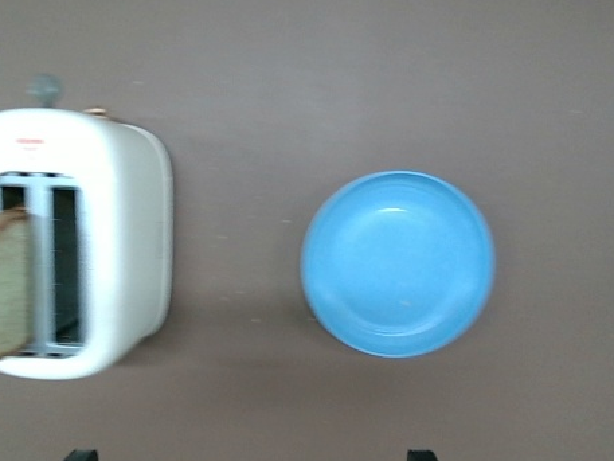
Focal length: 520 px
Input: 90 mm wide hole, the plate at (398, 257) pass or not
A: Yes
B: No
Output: B
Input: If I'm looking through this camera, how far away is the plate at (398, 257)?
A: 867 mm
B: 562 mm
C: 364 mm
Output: B
